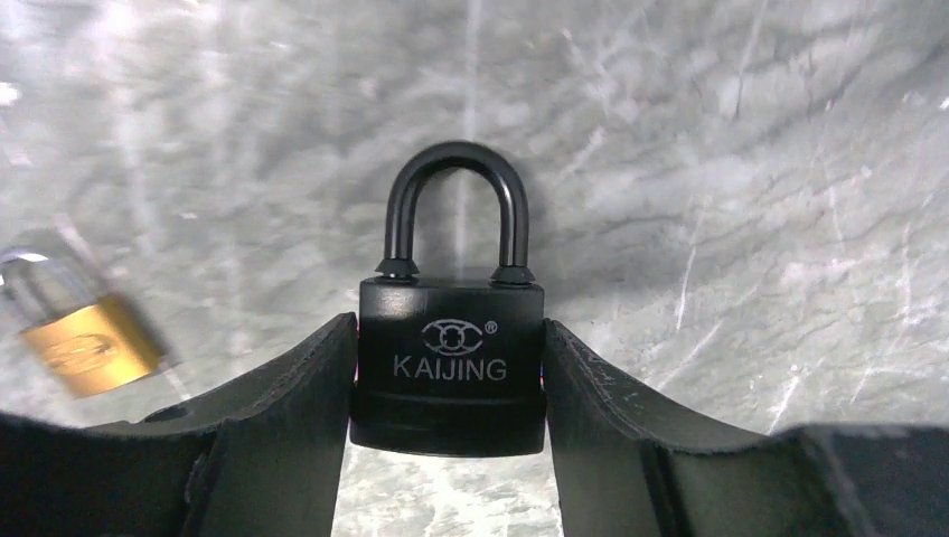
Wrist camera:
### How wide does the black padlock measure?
5.2 cm

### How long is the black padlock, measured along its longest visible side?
9.0 cm

